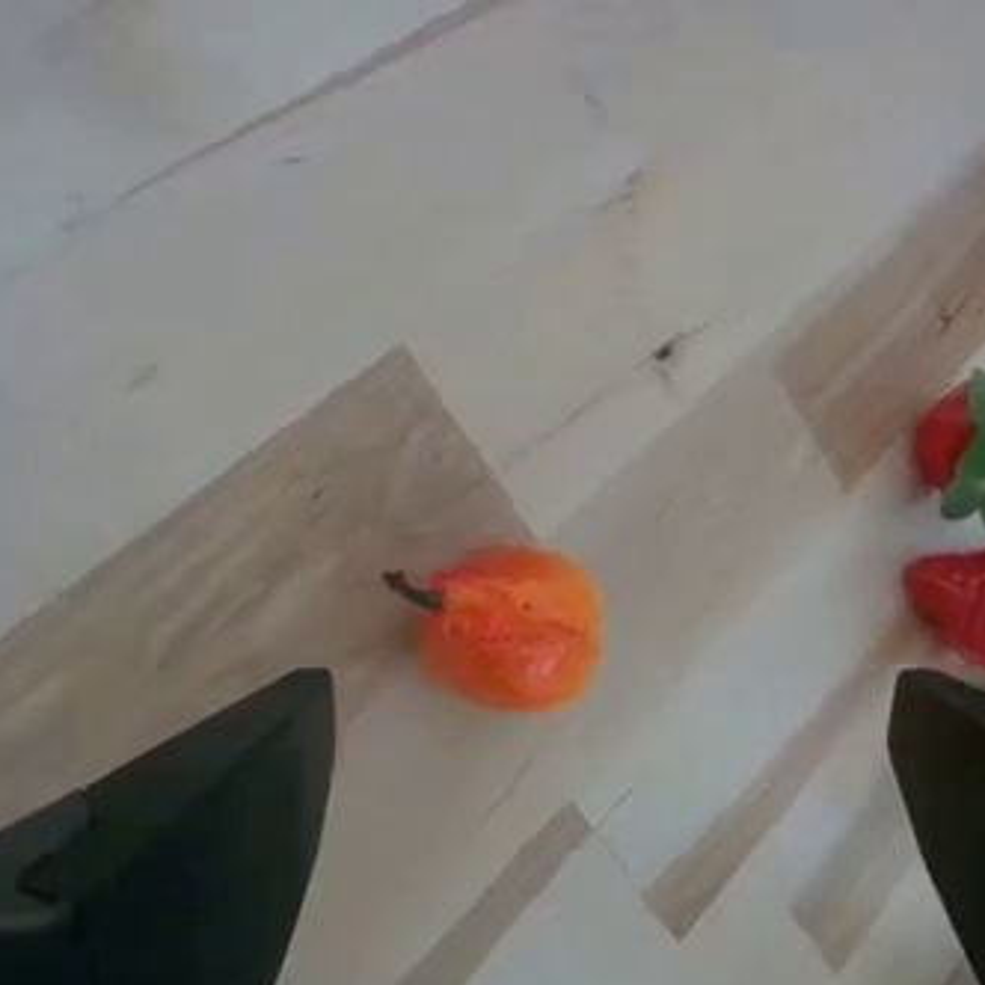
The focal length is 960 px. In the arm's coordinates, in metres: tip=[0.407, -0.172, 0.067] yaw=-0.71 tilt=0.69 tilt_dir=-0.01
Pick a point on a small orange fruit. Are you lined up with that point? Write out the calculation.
Small orange fruit: at (511, 627)
Spot straight below the gripper: (385, 677)
Offset right in the image ≈ 0.011 m
Offset up in the image ≈ 0.010 m
Image right, in the arm's axes = (cos(yaw), sin(yaw)) = (cos(-0.71), sin(-0.71)) = (0.758, -0.652)
Image up, in the arm's axes = (-sin(yaw), cos(yaw)) = (0.652, 0.758)
Move = offset right × image right + offset up × image up = 0.011 × (0.758, -0.652) + 0.010 × (0.652, 0.758) = (0.015, 0.000) m
Goal = tip + move = (0.407, -0.172) + (0.015, 0.000) = (0.422, -0.172) m
Distance to move = √(0.015² + 0.000²) = 0.015 m
Lined up (within 0.02 m)? 0.015 < 0.02, so yes
